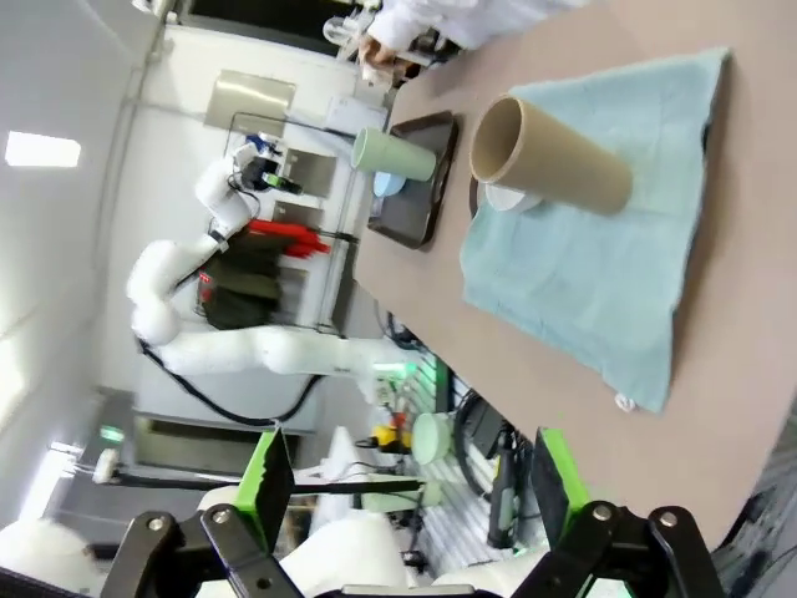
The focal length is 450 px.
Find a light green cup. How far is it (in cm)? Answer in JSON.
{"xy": [380, 152], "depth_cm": 82.5}
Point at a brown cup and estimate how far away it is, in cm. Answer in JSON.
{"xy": [524, 150], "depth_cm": 35.4}
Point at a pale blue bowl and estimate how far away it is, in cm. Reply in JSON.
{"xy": [386, 189], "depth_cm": 100.4}
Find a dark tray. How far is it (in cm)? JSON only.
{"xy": [402, 217], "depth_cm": 100.6}
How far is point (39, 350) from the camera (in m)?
2.49
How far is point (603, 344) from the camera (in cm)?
42.7
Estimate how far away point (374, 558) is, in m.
0.43
